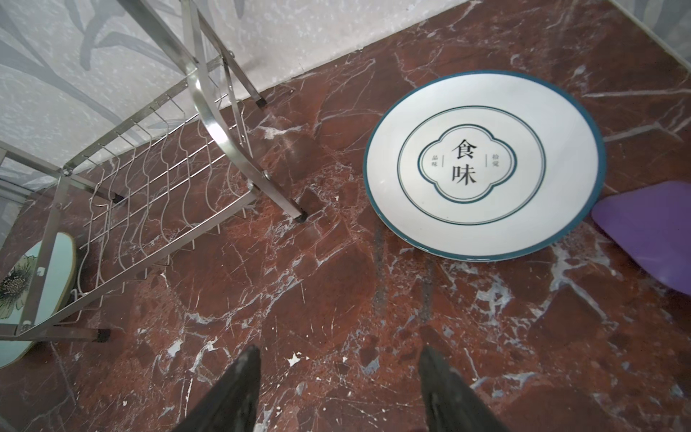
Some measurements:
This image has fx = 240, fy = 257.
From the end effector fingertips to the dark motif at (464, 174) it is two hundred twenty millimetres.
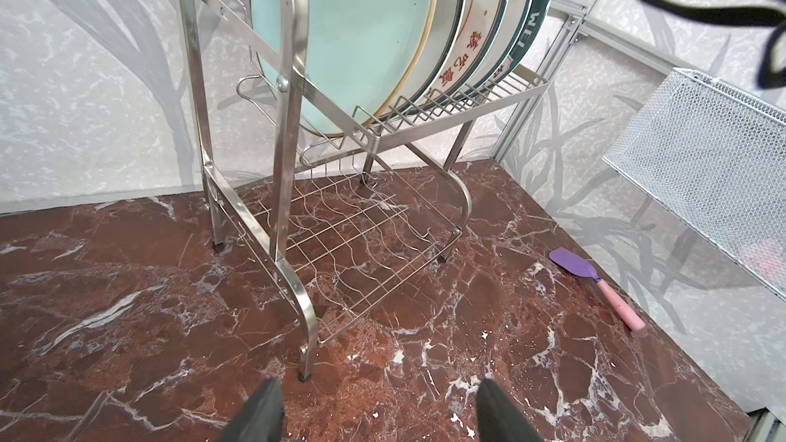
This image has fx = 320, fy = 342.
From the end effector fingertips to the dish rack at (285, 130) it is one hundred eighty-four millimetres.
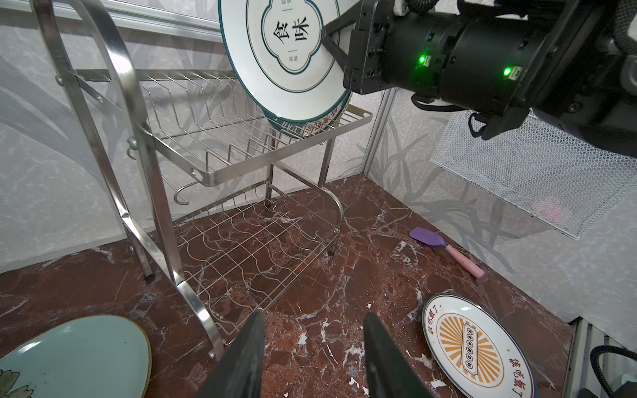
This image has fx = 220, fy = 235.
From the end effector fingertips to the dark outline motif at (286, 58) it is three hundred ten millimetres.
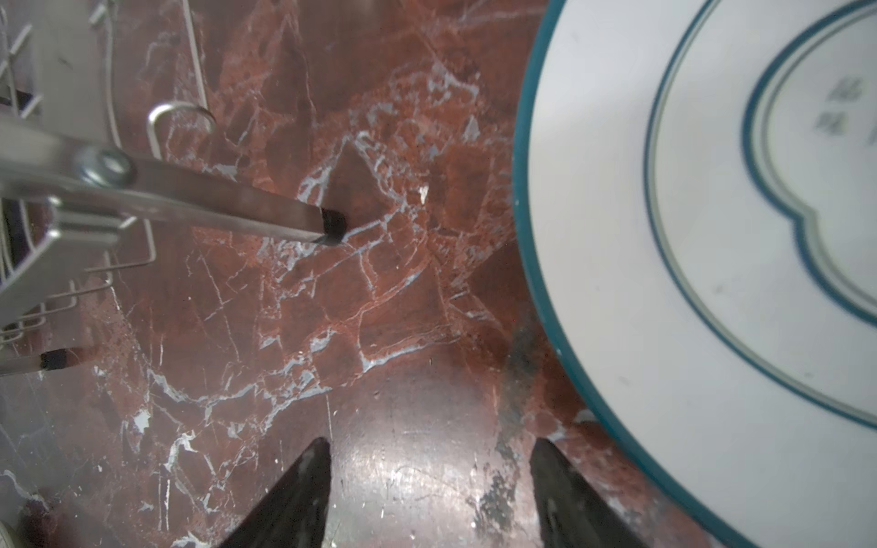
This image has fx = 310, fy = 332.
From the end effector fingertips to the white dark-outlined plate at (711, 237) it is one hundred one millimetres.
